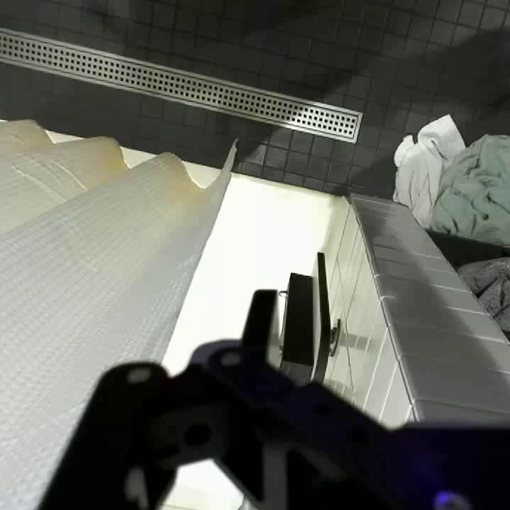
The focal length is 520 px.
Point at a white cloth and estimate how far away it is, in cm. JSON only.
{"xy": [423, 158], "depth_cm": 123.3}
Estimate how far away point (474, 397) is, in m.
0.452
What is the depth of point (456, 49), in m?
1.192
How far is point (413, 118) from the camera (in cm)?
123.7
